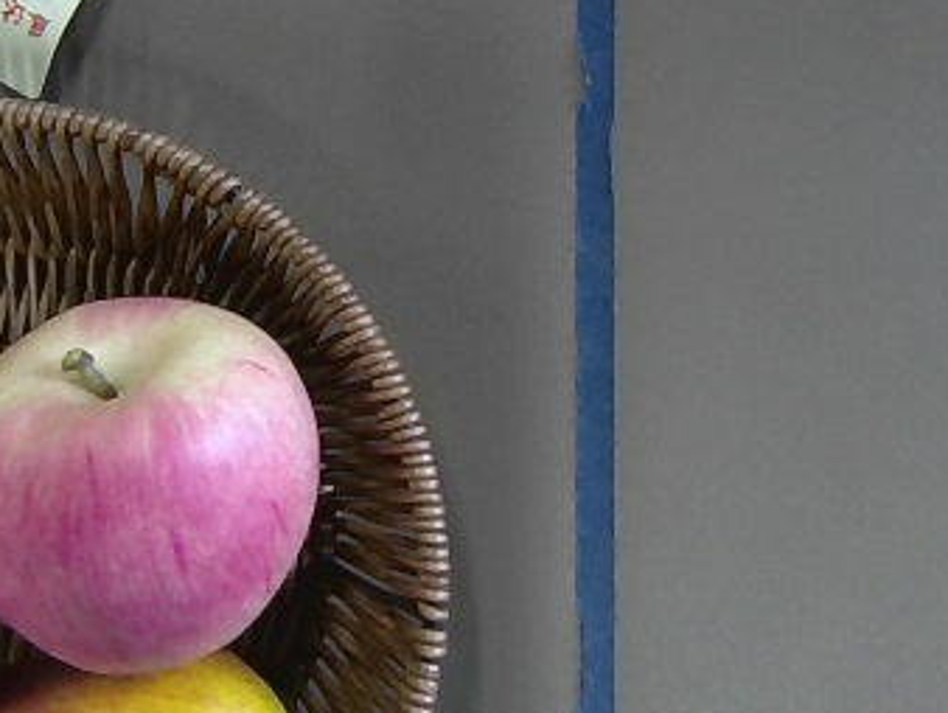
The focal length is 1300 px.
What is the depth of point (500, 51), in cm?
34.2
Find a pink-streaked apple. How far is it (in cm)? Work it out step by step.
Position in the image: (127, 461)
Opposite edges: (127, 298), (127, 672)
Span in pixels = 672 − 298 = 374 px
Actual span ≈ 8.2 cm
Depth = focal length × actual span ÷ span in pixels = 1300 × 8.2 ÷ 374 = 28.5 cm
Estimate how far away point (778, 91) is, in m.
0.333
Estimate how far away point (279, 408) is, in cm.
28.4
